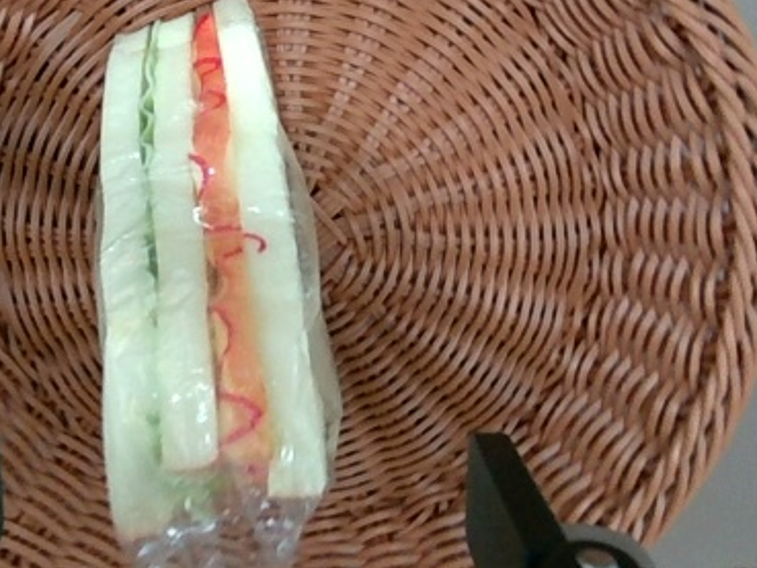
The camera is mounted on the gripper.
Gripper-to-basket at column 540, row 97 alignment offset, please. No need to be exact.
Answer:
right: 4 in, up: 3 in
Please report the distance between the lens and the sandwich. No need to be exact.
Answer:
about 7 in
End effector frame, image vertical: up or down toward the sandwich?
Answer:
up
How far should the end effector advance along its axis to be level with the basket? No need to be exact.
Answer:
about 5 in
